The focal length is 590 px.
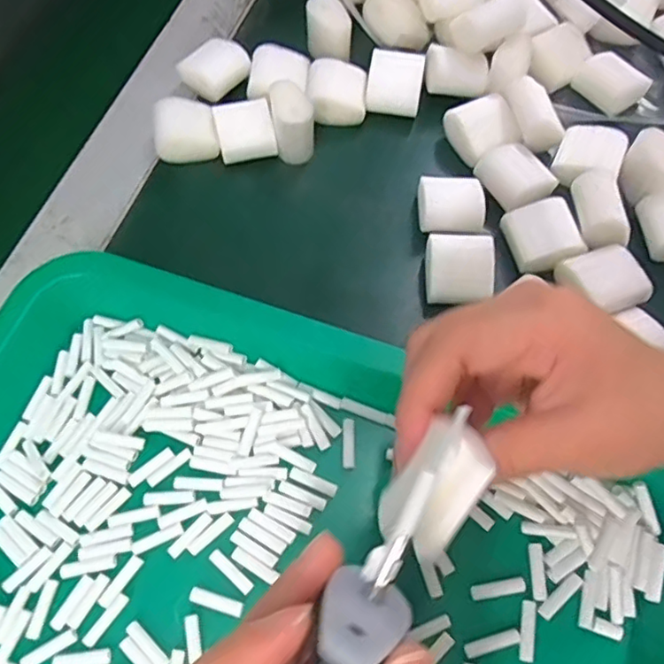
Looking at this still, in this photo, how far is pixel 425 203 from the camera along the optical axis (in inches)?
13.14

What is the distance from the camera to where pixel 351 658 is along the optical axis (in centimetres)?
12.8

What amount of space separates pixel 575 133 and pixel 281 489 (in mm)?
262

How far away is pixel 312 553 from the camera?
0.510 feet

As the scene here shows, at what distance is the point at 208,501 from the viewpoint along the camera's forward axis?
0.870 ft

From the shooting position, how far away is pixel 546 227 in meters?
0.318

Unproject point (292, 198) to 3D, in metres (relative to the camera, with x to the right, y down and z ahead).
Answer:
(-0.024, -0.080, 0.357)

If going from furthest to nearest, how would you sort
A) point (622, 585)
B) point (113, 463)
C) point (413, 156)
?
point (413, 156)
point (113, 463)
point (622, 585)

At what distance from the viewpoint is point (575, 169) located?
13.25 inches

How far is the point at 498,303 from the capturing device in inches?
7.69

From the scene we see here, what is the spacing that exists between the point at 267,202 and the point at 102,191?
9.6cm

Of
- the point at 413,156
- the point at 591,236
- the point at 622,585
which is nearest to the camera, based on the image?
the point at 622,585

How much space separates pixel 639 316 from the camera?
11.76 inches

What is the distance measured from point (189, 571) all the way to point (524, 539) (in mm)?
145

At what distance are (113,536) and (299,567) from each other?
14.0 centimetres

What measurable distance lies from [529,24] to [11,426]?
36.1 cm

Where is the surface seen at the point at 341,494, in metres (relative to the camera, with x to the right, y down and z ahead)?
(0.004, 0.073, 0.266)

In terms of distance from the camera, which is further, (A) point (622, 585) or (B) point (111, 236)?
(B) point (111, 236)

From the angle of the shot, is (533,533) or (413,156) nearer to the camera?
(533,533)

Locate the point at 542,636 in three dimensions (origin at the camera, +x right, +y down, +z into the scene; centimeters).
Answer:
(8.6, 12.4, 24.1)

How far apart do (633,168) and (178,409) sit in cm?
27.8

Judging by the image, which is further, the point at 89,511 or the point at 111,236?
the point at 111,236

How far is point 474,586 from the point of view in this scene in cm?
25.0
